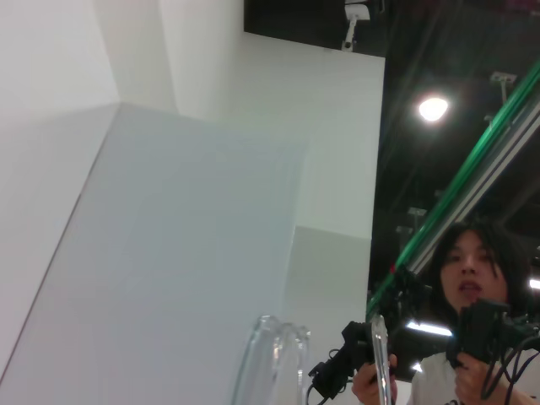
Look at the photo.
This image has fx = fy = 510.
The depth of the spot at <222, 47> minus the depth of the spot at <148, 337> comes out to 1.35 m.
From the viewpoint of this photo, the spot at <462, 51> is 3.40 m away.
Measured point to point, the spot at <529, 74> and the spot at <222, 47> are 1.86 m apart.
The nearer to the camera, of the spot at <529, 74> and the spot at <203, 160>, is the spot at <203, 160>.
Comparing the spot at <152, 286> with the spot at <345, 24>, the object at greater depth is the spot at <345, 24>.
Between the spot at <152, 286> and the spot at <462, 51>, the distance is 3.17 m.
